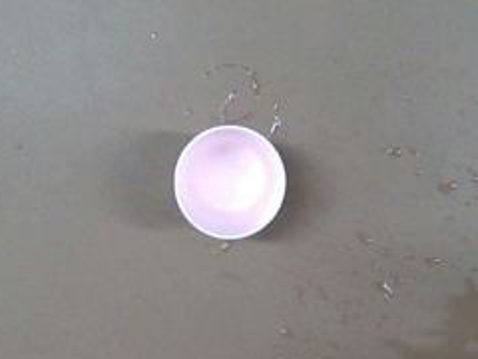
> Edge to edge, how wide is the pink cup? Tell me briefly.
For the pink cup, the width is 78 millimeters.
